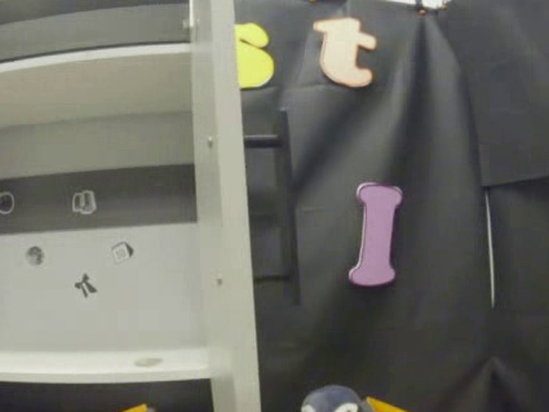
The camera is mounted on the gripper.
[request] The spot at (359, 260): more than 40 centimetres from the lens or not? Answer yes or no.
[reply] Yes.
[request] Kindly provide the distance between the spot at (442, 184) and the spot at (519, 93). Tell me briefly.
[reply] Best guess: 36.6 centimetres.
[request] What is the depth value of the spot at (384, 308)? Tell me briefly.
[reply] Somewhere near 105.0 centimetres.
